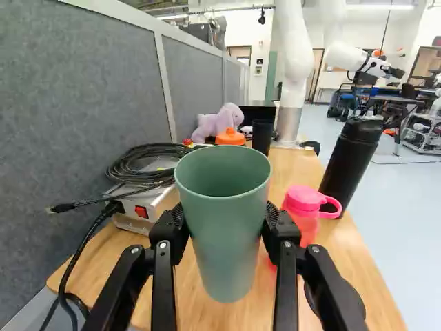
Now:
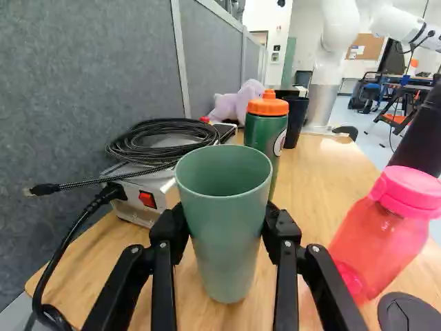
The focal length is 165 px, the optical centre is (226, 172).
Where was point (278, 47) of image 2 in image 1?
[260, 60]
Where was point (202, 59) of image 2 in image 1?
[185, 87]
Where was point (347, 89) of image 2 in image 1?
[326, 98]
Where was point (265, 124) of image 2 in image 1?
hidden
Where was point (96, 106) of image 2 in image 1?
[98, 139]
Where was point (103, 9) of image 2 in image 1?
[102, 65]
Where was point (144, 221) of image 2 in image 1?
[138, 229]
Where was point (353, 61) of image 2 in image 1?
[330, 73]
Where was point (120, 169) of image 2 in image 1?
[119, 189]
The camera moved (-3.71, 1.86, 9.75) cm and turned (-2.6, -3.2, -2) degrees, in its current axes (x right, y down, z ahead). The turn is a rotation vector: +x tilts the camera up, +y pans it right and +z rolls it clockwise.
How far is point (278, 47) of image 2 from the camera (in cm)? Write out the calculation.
In image 1: (260, 60)
Lens distortion: small
Without the rotation = (260, 60) rotated by (2.6, 3.2, 2) degrees = (275, 48)
Shift in x = 275 - 278 = -3 px, too small to triangulate
Depth by eye ≈ 480.8 cm
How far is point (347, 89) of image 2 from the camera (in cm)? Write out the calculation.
In image 1: (326, 98)
Lens distortion: small
Without the rotation = (326, 98) rotated by (2.6, 3.2, 2) degrees = (344, 90)
Shift in x = 344 - 347 = -3 px, too small to triangulate
Depth by eye ≈ 576.2 cm
